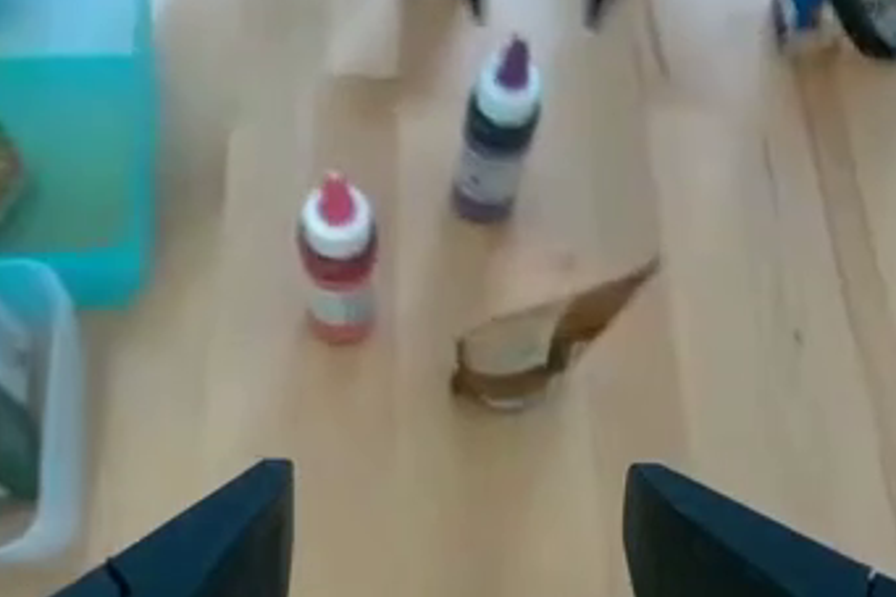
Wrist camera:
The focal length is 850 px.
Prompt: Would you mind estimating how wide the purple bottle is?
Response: 3.1 centimetres

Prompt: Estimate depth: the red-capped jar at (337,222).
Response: 34.3 centimetres

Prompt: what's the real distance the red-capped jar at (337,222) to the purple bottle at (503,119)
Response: 9.6 centimetres

